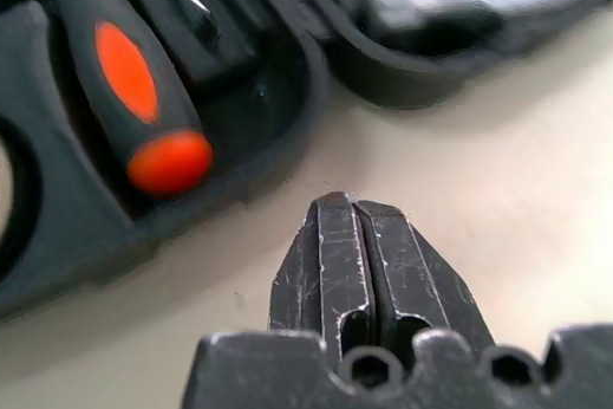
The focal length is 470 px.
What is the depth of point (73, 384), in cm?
11.5
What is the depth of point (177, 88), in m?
0.133
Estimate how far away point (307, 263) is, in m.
0.075
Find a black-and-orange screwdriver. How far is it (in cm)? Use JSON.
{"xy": [138, 98], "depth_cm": 12.6}
